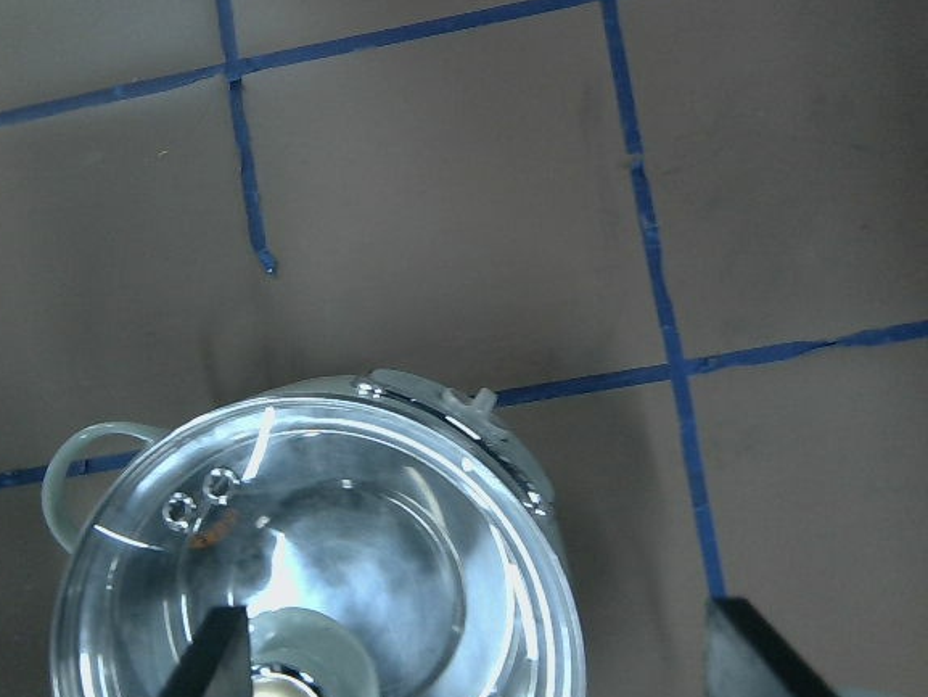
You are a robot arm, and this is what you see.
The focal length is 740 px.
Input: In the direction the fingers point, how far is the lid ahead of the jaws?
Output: 26.3 cm
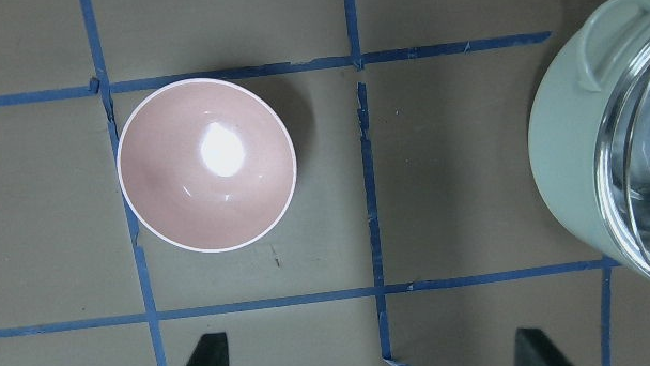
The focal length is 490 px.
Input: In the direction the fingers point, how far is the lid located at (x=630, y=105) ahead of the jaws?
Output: 19.8 cm
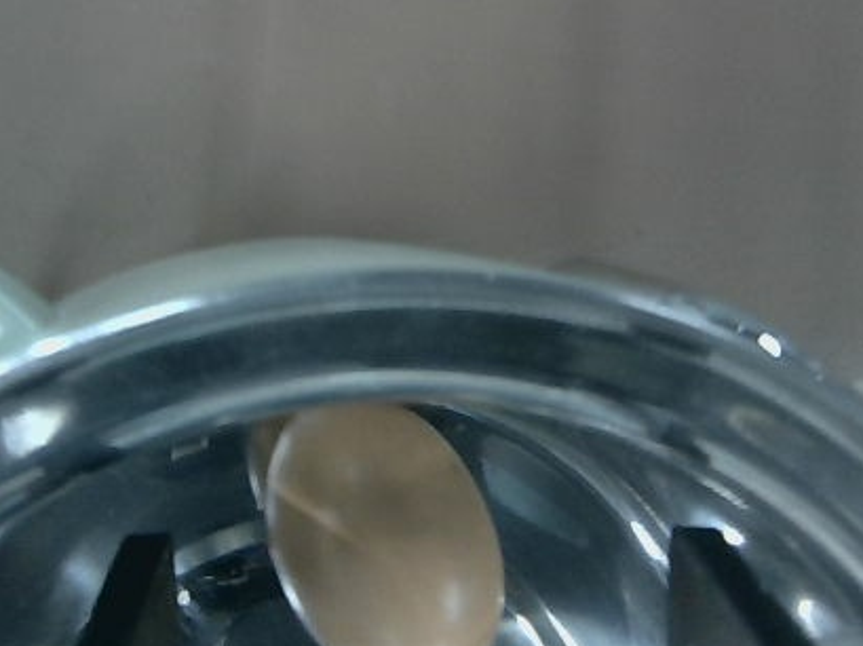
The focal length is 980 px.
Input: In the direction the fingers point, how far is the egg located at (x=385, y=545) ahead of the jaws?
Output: 3.2 cm
